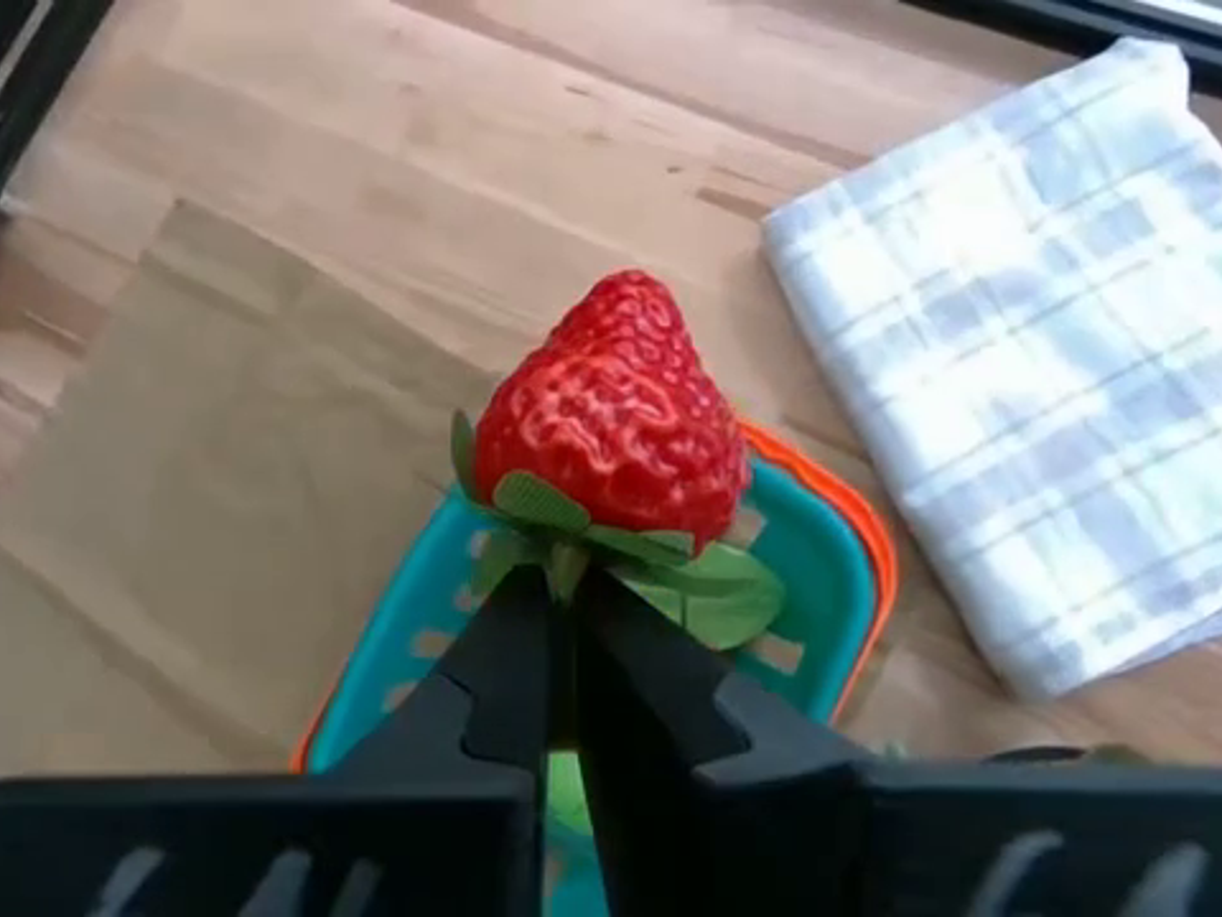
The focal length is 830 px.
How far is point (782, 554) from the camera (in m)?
0.33
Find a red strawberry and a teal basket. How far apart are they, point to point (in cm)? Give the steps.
Red strawberry: pixel (609, 419), depth ~ 10.1 cm
Teal basket: pixel (803, 661), depth ~ 30.9 cm
Gap in the image plane ~ 13.1 cm
Depth gap = 30.9 - 10.1 = 20.8 cm
Total distance = sqrt(gap in the image plane**2 + depth gap**2) = sqrt(13.1**2 + 20.8**2) = 24.6 cm
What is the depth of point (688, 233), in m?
0.44
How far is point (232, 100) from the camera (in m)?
0.52
